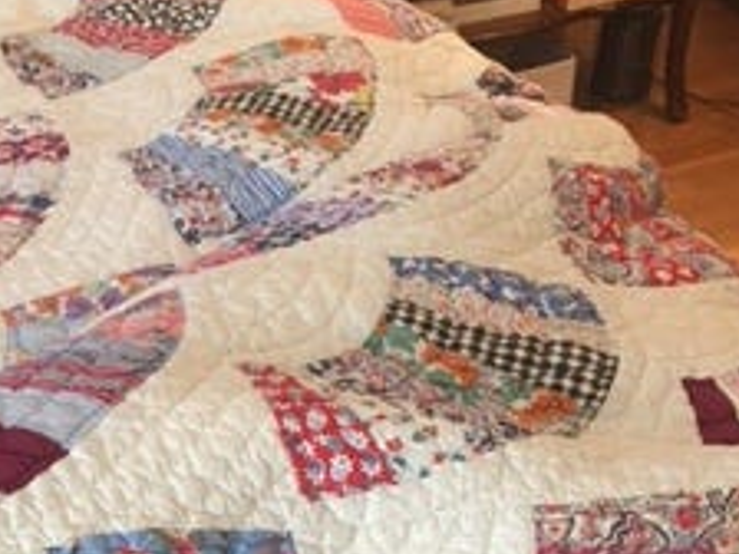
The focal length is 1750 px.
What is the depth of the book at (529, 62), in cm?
241.5
